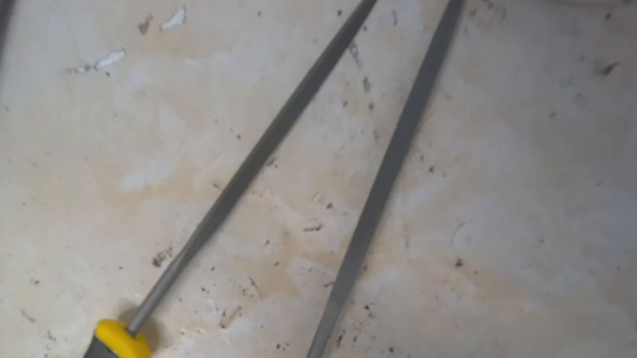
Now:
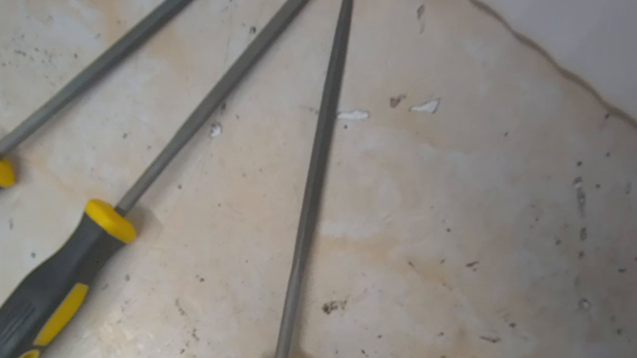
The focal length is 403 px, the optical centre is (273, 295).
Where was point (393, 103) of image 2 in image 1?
[142, 29]
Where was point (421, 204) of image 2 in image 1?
[205, 121]
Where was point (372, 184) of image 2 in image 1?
[153, 121]
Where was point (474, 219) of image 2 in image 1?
[259, 115]
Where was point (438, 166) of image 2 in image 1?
[207, 75]
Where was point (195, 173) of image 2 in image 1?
out of view
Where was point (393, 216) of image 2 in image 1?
[183, 145]
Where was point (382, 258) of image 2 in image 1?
[188, 191]
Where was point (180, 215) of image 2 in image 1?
out of view
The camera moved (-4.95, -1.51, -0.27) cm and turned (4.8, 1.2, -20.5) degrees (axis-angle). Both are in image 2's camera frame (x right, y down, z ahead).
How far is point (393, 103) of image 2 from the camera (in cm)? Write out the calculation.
Same point in image 1: (142, 29)
Lens distortion: small, but non-square pixels can throw off triangulation
Estimated depth ≈ 12.0 cm
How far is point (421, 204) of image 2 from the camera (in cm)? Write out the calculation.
Same point in image 1: (205, 121)
Lens distortion: small, but non-square pixels can throw off triangulation
Estimated depth ≈ 11.8 cm
